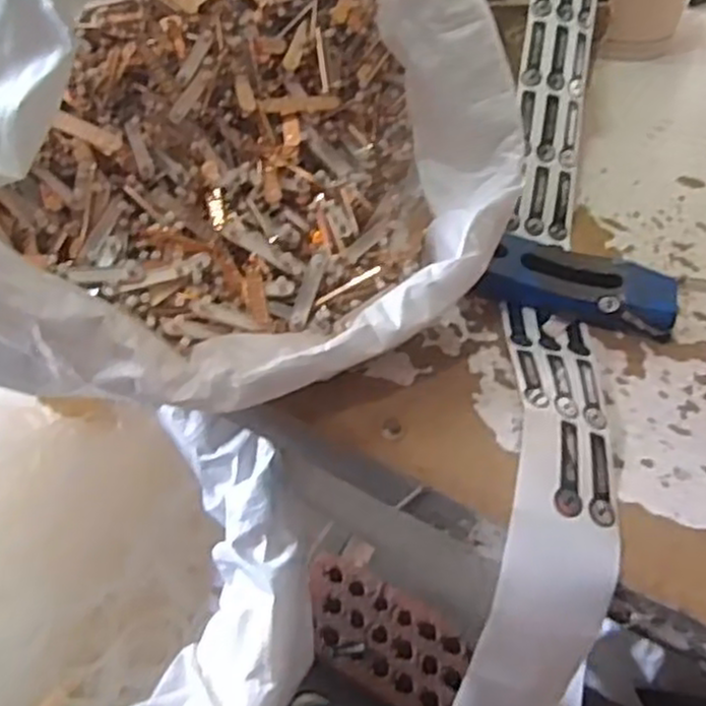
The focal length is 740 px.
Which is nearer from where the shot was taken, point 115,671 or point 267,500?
point 267,500

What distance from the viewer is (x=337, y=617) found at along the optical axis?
904mm

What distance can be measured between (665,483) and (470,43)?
282mm

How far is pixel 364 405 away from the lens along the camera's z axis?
46.4 cm

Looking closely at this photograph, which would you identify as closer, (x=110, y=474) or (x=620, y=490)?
(x=620, y=490)

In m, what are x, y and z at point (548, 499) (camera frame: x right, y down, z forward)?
(0.104, 0.076, 0.424)

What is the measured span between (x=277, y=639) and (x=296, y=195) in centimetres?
29.0

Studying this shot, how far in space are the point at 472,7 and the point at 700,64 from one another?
0.53 metres

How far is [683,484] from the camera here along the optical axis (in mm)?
448

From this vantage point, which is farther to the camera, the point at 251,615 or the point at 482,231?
the point at 251,615

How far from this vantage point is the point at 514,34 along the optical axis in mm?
609

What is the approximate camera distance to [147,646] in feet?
2.00

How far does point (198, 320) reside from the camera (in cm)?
46.7

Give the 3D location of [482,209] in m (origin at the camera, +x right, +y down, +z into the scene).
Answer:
(0.079, -0.089, 0.452)

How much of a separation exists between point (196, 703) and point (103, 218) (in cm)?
33.4

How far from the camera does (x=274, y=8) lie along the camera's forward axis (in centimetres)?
53.8

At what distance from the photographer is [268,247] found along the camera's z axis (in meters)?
0.49

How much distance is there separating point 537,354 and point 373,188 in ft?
0.53

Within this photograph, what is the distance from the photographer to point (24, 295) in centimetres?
37.6

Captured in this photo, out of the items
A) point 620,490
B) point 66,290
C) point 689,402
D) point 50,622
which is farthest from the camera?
point 50,622

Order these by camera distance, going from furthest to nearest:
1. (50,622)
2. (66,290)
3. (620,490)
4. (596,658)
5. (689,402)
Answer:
1. (596,658)
2. (50,622)
3. (689,402)
4. (620,490)
5. (66,290)

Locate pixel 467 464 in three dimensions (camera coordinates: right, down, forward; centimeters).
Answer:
(6.5, 6.2, 44.8)

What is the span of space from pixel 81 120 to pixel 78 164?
0.111 ft
